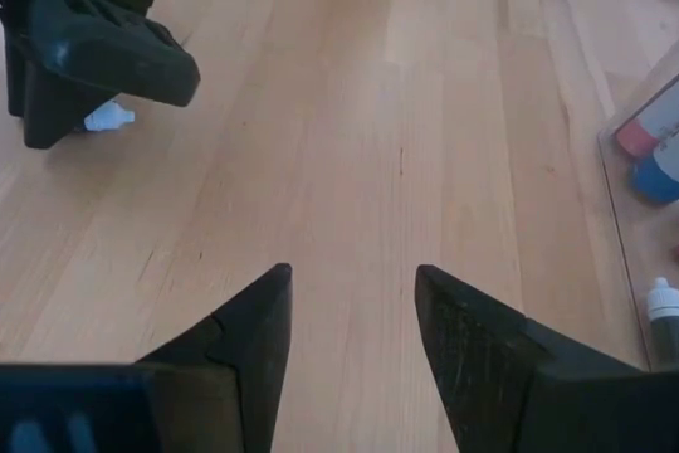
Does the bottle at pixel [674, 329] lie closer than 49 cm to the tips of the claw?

yes

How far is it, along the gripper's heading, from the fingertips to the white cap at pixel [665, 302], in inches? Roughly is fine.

about 3 in

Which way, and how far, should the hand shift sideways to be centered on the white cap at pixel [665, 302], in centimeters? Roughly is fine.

right: 17 cm

